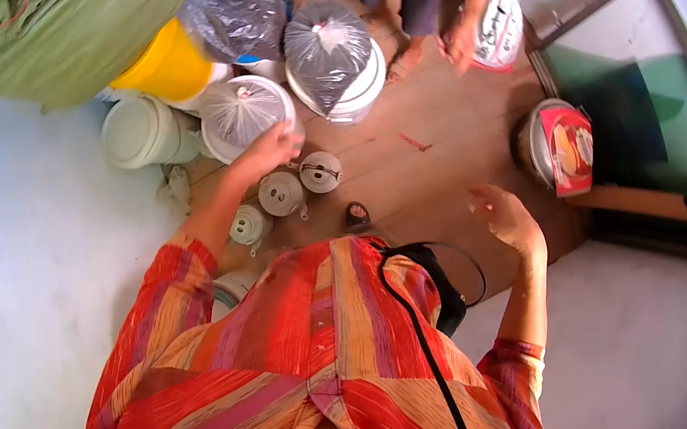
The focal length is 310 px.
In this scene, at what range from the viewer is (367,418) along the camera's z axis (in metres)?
0.173

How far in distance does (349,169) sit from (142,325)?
43.99 inches

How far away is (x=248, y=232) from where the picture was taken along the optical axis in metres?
1.201

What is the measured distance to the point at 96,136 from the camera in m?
0.949

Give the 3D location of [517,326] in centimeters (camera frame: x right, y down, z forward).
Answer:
(24.8, 14.8, 35.4)

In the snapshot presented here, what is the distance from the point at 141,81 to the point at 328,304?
2.772 feet

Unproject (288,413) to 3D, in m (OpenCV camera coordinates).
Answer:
(-0.033, 0.135, 0.173)

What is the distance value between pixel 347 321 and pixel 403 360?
73 mm

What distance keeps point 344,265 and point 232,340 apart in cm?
22.3

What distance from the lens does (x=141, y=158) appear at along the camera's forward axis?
1.009 m

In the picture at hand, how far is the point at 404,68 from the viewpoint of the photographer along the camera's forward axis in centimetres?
125.5

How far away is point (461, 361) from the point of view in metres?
0.233

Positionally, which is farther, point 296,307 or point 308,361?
point 296,307

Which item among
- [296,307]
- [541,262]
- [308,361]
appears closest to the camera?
[308,361]

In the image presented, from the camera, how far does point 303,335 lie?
0.802 ft

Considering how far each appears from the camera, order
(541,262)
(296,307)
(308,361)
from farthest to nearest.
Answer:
(541,262) > (296,307) > (308,361)

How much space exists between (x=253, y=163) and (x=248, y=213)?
81.7cm

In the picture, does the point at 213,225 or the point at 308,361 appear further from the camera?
the point at 213,225

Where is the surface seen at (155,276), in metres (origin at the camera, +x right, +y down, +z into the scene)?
(-0.226, 0.074, 0.314)

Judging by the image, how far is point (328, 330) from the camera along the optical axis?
0.262 meters

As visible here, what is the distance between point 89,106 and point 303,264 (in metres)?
1.149

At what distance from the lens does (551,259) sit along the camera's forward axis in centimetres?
127.5
